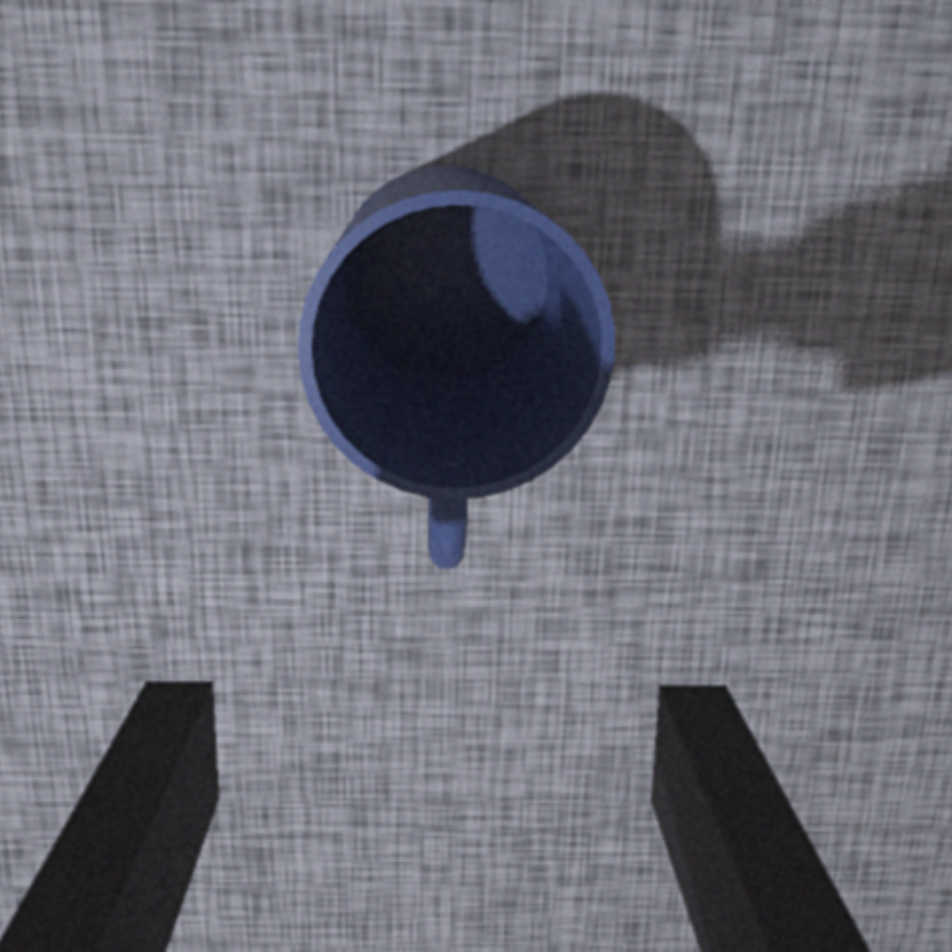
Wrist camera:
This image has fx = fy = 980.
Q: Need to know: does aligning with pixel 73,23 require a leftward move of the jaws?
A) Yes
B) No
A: A
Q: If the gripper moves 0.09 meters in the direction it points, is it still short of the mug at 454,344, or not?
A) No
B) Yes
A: B
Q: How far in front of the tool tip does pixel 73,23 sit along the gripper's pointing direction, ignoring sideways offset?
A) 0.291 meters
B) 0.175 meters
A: B
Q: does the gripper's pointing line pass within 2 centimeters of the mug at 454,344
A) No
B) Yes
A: A
